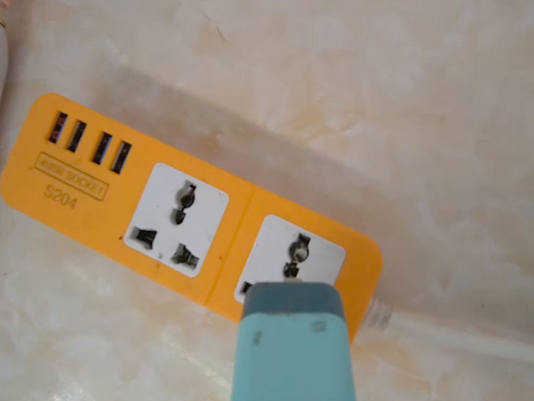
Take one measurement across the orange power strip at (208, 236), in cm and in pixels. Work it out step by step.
Physical span ≈ 15.5 cm
Opposite edges: (14, 147), (366, 308)
Span in the image = √((366 − 14)² + (308 − 147)²) = 387 px
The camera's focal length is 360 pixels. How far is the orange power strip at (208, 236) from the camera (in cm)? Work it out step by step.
Distance from the camera = focal length × physical span / span in the image = 360 × 15.5 / 387 = 14.4 cm
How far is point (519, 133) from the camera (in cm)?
16.0
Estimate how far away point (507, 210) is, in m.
0.158
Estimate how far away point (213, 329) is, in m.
0.166
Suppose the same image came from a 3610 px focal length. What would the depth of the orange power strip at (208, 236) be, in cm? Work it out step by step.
Distance from the camera = focal length × physical span / span in the image = 3610 × 15.5 / 387 = 144.6 cm
